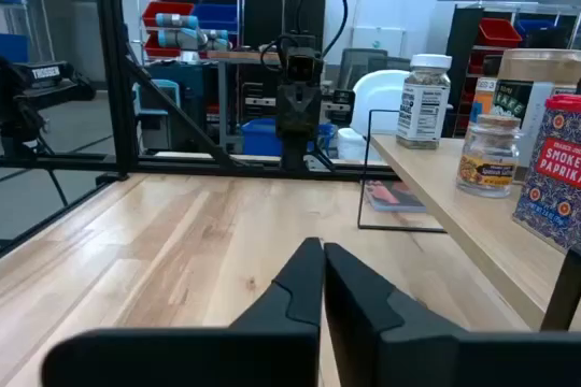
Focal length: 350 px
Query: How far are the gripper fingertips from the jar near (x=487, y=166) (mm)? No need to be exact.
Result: 216
